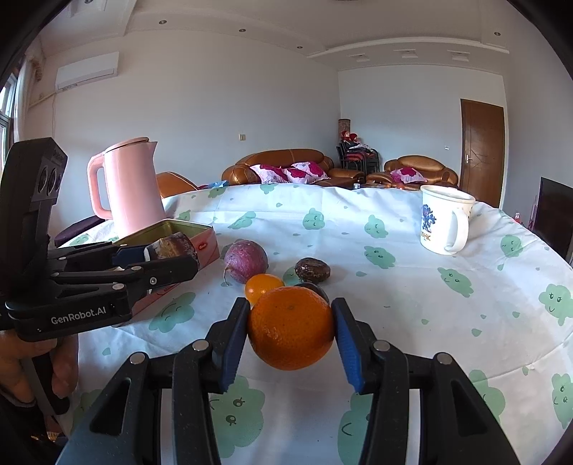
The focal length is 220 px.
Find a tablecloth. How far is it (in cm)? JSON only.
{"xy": [412, 293], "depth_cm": 21.5}
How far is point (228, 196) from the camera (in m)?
0.50
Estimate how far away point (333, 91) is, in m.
3.78
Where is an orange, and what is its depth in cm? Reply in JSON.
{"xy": [291, 327], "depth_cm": 9.8}
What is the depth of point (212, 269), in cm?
29.2
